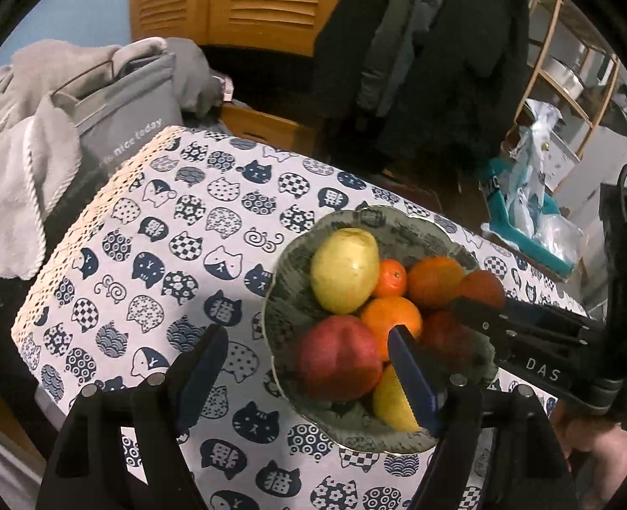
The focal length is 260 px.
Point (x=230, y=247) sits 0.272m from the camera.
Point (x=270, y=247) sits 0.282m from the camera.
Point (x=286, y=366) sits 0.181m from the camera.
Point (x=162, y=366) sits 0.190m from the camera.
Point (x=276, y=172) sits 0.322m from the camera.
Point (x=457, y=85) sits 0.340m from the camera.
